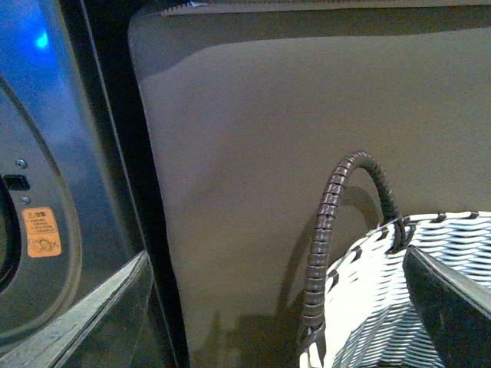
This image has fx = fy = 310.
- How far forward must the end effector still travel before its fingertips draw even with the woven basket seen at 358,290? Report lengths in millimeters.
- roughly 99 mm
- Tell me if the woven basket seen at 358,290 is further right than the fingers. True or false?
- true
